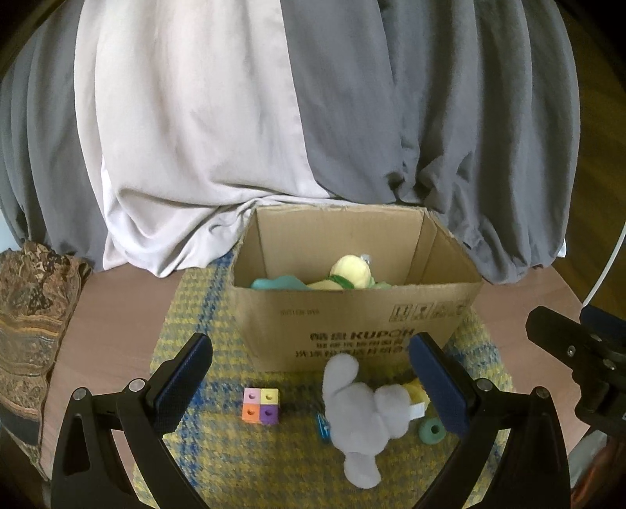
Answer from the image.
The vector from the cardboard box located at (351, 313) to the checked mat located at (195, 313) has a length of 11 in.
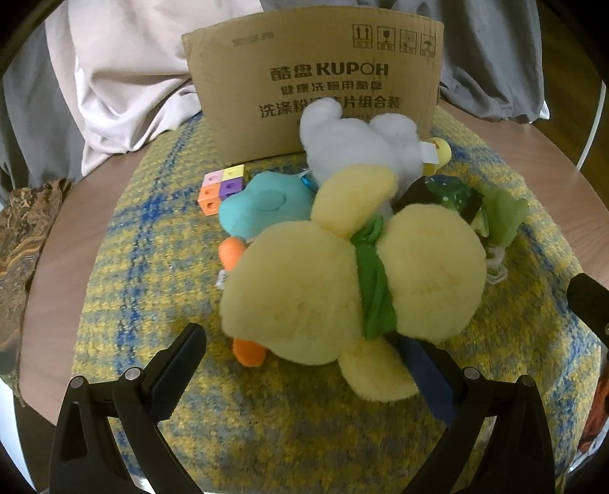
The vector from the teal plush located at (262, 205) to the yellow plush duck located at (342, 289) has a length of 4 in.
